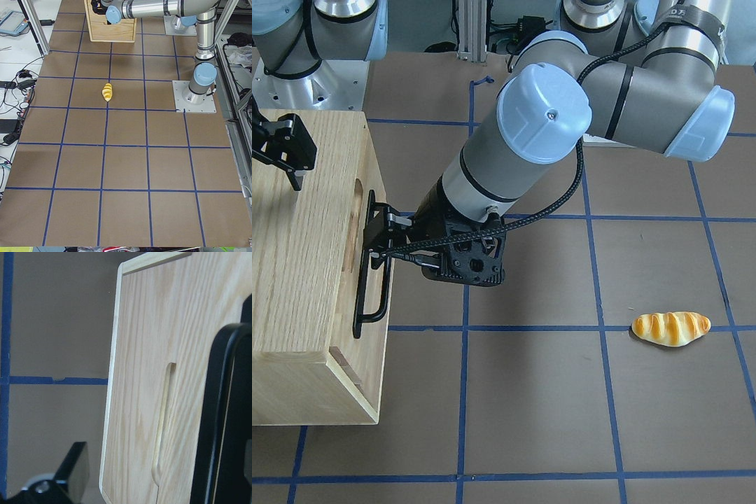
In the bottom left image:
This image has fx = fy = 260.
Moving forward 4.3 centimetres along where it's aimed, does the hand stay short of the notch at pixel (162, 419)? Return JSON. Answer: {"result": true}
